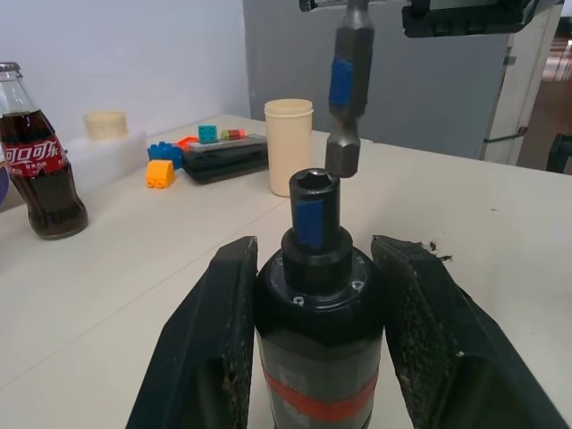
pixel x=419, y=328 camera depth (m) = 0.066
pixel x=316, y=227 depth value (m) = 0.074
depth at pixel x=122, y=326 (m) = 0.279
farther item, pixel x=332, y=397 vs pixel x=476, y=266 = pixel x=476, y=266
